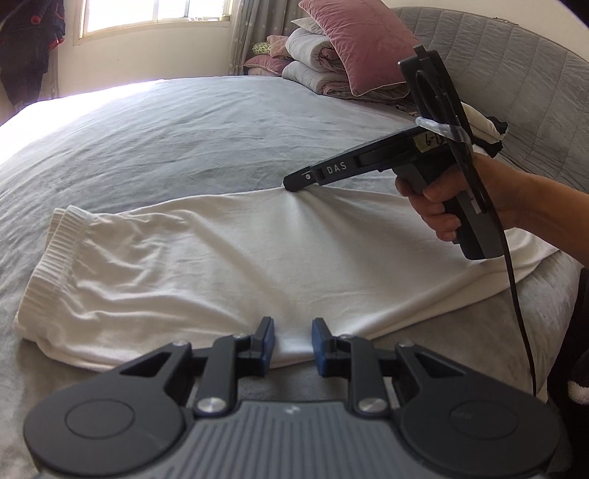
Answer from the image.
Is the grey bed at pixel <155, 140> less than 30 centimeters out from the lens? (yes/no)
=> no
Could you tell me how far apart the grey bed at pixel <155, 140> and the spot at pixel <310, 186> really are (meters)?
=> approx. 0.282 meters
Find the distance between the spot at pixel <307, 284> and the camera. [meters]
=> approx. 0.187 meters
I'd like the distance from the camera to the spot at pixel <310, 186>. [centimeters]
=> approx. 28.1 centimeters
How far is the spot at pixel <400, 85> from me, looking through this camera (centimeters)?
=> approx. 103.5 centimeters
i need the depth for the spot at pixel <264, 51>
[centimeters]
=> approx. 170.7 centimeters
